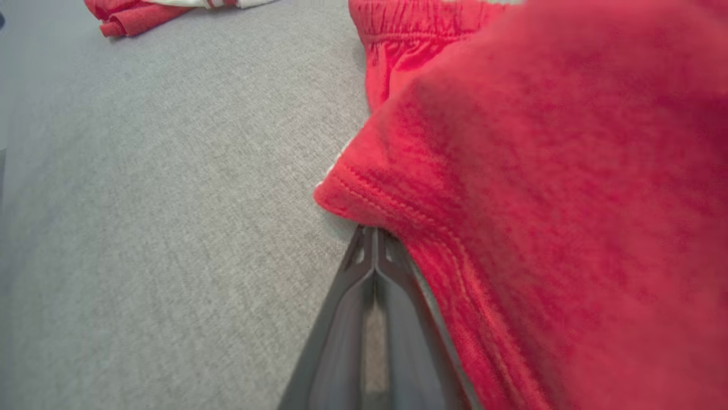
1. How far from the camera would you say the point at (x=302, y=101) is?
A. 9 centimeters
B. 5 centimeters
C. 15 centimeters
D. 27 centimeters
C. 15 centimeters
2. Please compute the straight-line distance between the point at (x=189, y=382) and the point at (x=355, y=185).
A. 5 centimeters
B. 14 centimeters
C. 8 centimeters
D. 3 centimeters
C. 8 centimeters
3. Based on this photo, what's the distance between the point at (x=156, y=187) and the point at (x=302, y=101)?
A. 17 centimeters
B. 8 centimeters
B. 8 centimeters
